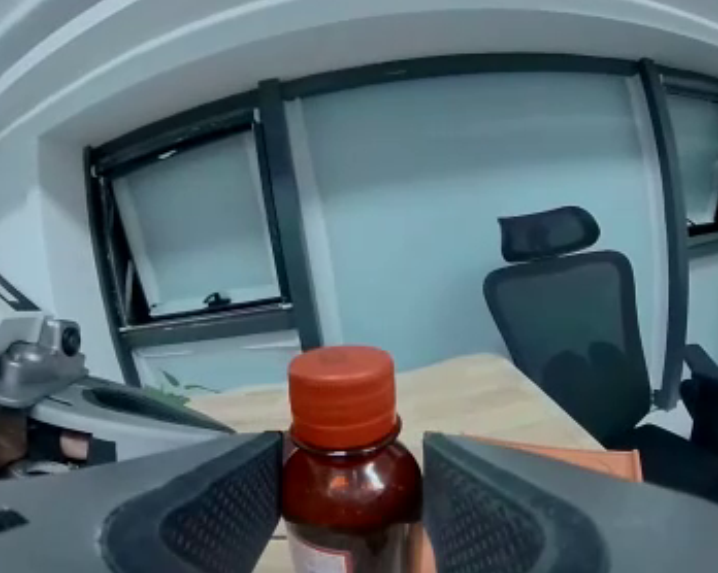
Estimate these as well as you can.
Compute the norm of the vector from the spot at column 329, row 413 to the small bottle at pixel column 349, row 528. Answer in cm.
4.4
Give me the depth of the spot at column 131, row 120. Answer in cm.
102.6
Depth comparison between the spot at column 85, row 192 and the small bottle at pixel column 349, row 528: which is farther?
spot at column 85, row 192
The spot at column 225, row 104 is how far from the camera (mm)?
1080
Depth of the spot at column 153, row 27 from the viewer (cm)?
74.8
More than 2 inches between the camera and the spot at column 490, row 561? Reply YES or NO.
YES
